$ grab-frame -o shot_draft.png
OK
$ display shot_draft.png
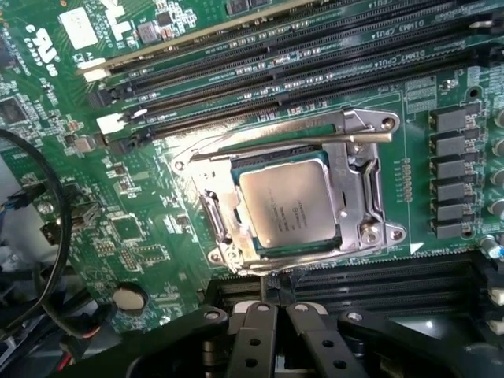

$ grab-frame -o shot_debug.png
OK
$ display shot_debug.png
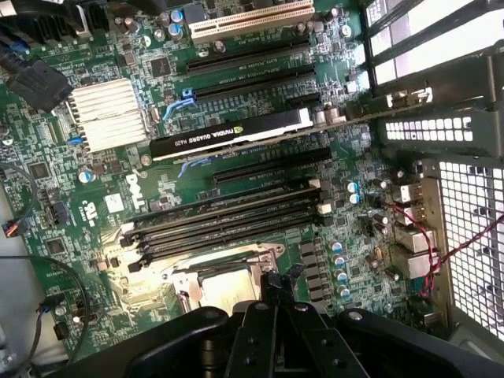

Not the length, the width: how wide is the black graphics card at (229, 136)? 1.1 cm.
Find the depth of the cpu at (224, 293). 24.5 cm.
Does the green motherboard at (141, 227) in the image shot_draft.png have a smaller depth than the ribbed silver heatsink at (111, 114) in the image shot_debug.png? Yes.
